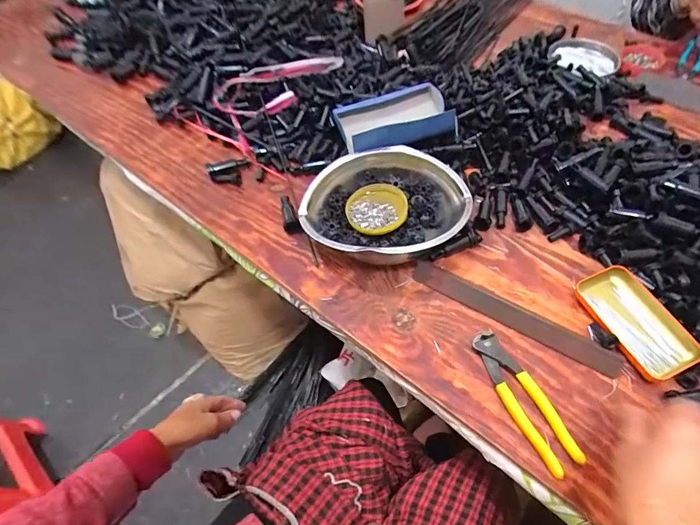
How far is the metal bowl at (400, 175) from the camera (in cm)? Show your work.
Edge pixels: (297, 208), (474, 207)
True size parallel to the image plane ≈ 23.9 cm
Apparent size = sqrt((474 - 297)^2 + (208 - 207)^2) = 177 px
Focal length ≈ 400 px
Depth = focal length * true size / apparent size = 400 * 23.9 / 177 = 54.0 cm
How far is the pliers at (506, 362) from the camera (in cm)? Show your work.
Edge pixels: (473, 338), (565, 475)
True size parallel to the image plane ≈ 17.9 cm
Apparent size = sqrt((565 - 473)^2 + (475 - 338)^2) = 165 px
Depth = focal length * true size / apparent size = 400 * 17.9 / 165 = 43.4 cm
